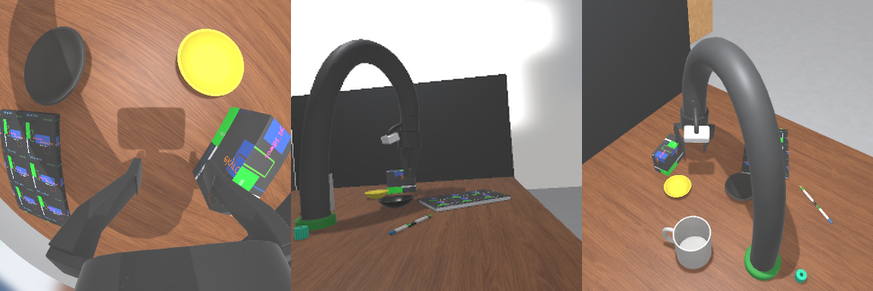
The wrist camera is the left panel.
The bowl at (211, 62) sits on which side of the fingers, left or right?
Right

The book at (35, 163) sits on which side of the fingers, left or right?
Left

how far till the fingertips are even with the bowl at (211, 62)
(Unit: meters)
0.067 m

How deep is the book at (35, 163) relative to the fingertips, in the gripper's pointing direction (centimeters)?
3.7 cm

